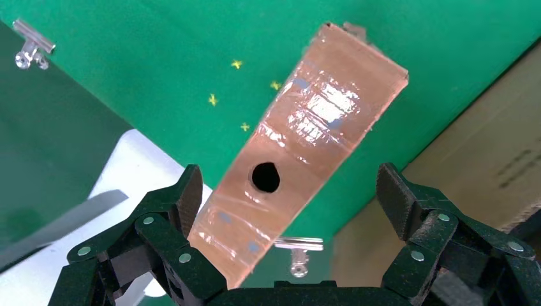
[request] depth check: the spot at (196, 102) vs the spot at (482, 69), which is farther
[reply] spot at (196, 102)
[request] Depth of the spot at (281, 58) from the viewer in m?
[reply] 0.376
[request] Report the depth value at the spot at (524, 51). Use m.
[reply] 0.310
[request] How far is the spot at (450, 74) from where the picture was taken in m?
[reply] 0.334
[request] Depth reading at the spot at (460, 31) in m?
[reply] 0.320
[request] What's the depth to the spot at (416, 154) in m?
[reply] 0.372
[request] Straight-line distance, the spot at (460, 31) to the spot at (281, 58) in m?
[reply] 0.214
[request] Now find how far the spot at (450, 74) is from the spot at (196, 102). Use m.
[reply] 0.347
